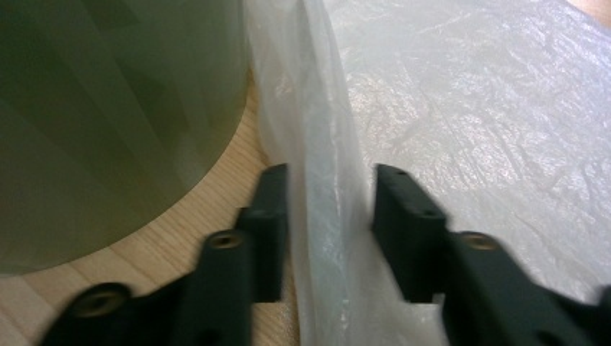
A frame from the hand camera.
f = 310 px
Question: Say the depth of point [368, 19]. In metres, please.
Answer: 0.169 m

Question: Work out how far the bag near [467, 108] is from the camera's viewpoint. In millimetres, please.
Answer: 143 mm

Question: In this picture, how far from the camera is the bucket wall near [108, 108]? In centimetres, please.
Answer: 7.0 cm

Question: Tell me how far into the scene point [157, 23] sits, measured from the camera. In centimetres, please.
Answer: 6.7 cm

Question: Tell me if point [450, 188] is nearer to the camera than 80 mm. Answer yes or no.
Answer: no

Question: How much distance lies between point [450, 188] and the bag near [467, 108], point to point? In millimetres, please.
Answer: 53 mm

